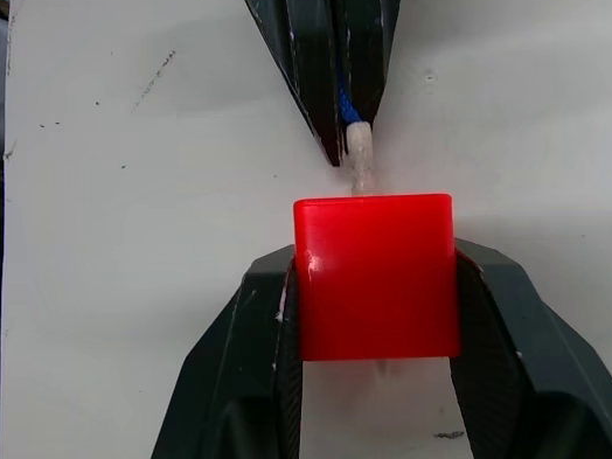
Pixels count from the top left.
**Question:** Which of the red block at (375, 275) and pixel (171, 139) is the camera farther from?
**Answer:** Pixel (171, 139)

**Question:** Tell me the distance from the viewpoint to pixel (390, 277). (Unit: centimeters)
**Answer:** 8.1 centimeters

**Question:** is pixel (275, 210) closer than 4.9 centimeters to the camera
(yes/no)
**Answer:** No

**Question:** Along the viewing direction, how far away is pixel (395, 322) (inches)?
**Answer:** 3.1 inches

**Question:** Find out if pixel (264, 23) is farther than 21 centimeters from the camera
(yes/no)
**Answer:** No

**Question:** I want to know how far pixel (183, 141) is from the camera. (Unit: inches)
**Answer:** 4.6 inches

